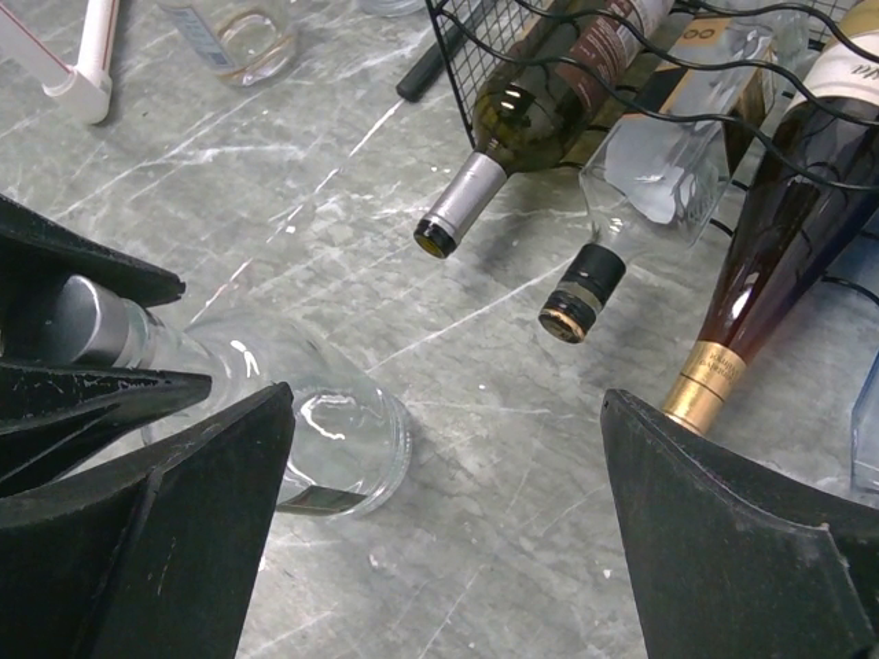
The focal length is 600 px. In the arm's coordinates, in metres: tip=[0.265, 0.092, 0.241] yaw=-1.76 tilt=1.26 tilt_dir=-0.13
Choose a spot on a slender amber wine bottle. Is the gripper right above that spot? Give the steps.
Slender amber wine bottle: at (801, 218)
Spot straight below the gripper: (531, 501)
Gap right in the picture ≈ 0.163 m
Gap up in the picture ≈ 0.142 m
Picture right, in the arm's axes = (cos(yaw), sin(yaw)) = (cos(-1.76), sin(-1.76)) = (-0.188, -0.982)
Picture up, in the arm's axes = (-sin(yaw), cos(yaw)) = (0.982, -0.188)
Move = gap right × picture right + gap up × picture up = 0.163 × (-0.188, -0.982) + 0.142 × (0.982, -0.188) = (0.109, -0.187) m
Goal = tip + move = (0.265, 0.092) + (0.109, -0.187) = (0.374, -0.095) m
Distance to move = √(0.109² + (-0.187)²) = 0.216 m
Lined up (within 0.02 m)? 0.216 ≥ 0.02, so no
